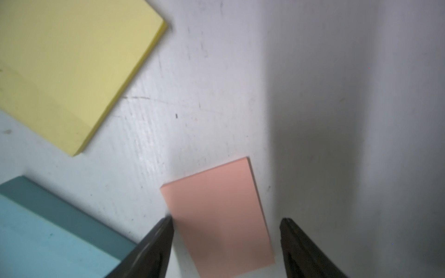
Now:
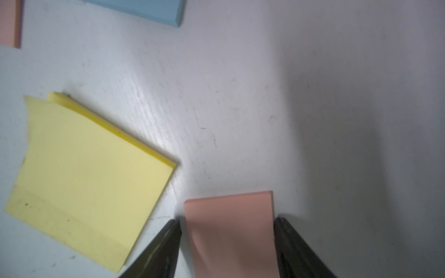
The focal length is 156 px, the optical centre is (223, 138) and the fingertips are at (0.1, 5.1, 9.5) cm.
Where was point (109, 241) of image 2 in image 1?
[64, 112]
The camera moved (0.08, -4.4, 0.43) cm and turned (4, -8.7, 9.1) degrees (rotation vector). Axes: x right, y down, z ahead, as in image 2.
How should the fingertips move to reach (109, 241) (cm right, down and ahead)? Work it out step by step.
In image 1: (64, 112)
Lens distortion: small, but non-square pixels can throw off triangulation
Depth: about 8.1 cm
Right of the camera: about -6.0 cm
Down from the camera: about 5.0 cm
Offset = (right, down, depth) - fingertips = (-6.0, 5.0, 8.1) - (0.1, 5.1, 9.5) = (-6.1, -0.1, -1.4) cm
Between the fingers? no
